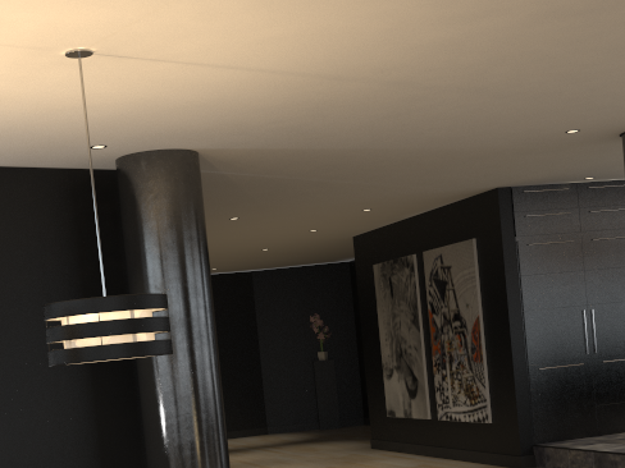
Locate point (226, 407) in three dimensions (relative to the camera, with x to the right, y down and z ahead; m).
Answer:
(-1.42, 2.84, 18.40)

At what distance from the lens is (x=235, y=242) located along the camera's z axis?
1380 centimetres

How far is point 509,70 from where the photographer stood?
6.26 meters

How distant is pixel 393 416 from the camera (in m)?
13.6

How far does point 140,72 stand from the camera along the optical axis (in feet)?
17.7

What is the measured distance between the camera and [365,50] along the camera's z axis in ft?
18.0

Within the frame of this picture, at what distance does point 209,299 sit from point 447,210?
5243 millimetres

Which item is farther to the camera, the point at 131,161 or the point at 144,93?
the point at 131,161

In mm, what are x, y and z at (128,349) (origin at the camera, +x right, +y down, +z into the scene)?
(-752, 469, 4587)

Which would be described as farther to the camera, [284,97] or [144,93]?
[284,97]

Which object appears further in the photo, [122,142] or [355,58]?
[122,142]

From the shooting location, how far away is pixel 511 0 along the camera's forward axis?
4.96 m

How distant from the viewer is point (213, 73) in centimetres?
557

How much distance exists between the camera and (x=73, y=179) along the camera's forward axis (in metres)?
7.62

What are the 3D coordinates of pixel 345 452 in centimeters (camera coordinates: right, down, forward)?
(43, 278, 1430)

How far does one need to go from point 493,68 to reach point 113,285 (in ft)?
9.89

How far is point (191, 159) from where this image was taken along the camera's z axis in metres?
7.46

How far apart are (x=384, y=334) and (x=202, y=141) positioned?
6964 mm

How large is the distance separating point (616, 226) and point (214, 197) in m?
4.24

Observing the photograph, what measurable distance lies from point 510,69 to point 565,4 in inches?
44.2

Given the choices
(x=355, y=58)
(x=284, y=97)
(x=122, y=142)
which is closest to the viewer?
(x=355, y=58)

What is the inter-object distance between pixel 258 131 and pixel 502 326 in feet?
16.0

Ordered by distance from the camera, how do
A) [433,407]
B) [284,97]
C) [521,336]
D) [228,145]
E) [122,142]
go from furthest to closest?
[433,407], [521,336], [228,145], [122,142], [284,97]
